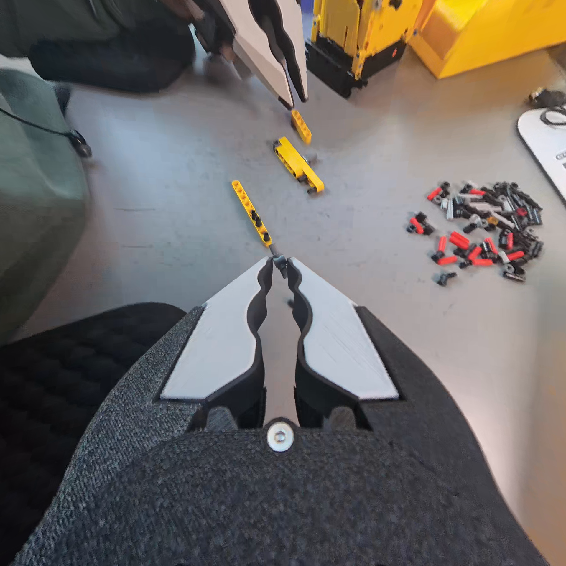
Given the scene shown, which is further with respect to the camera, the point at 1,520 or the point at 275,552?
the point at 1,520

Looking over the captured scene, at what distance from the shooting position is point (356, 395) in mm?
64

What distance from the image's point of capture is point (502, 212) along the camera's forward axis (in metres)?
0.22

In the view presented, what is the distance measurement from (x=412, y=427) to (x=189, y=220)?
0.22 metres

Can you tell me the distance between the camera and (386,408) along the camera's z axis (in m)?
0.06

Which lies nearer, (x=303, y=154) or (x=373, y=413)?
(x=373, y=413)

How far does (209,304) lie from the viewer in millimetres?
96

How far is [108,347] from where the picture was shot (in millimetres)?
162

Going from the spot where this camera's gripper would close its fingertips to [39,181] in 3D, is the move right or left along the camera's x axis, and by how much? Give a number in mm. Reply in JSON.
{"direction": "left", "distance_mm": 180}

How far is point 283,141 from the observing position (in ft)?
0.79

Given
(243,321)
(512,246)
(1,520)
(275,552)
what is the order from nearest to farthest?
(275,552) < (243,321) < (1,520) < (512,246)

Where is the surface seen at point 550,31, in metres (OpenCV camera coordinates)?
(0.313, -0.295, 0.278)

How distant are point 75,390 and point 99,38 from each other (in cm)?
35.9

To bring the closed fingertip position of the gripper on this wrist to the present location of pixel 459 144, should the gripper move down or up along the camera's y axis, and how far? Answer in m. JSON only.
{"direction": "up", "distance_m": 0.132}

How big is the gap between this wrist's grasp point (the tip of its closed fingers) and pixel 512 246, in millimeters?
216

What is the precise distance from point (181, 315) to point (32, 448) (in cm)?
11.1

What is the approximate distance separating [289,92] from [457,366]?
26.7cm

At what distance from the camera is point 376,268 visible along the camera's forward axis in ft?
0.68

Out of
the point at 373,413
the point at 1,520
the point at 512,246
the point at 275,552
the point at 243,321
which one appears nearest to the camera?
the point at 275,552

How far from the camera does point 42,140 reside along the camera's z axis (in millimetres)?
207

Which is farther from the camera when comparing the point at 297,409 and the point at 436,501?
the point at 297,409

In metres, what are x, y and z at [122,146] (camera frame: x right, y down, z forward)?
(-0.164, -0.139, 0.242)

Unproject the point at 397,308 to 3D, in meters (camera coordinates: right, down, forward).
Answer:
(0.094, 0.021, 0.195)

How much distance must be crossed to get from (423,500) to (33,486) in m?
0.21

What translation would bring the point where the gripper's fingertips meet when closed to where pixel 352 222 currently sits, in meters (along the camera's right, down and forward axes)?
(0.064, -0.042, 0.068)

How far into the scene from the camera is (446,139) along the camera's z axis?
0.25 metres
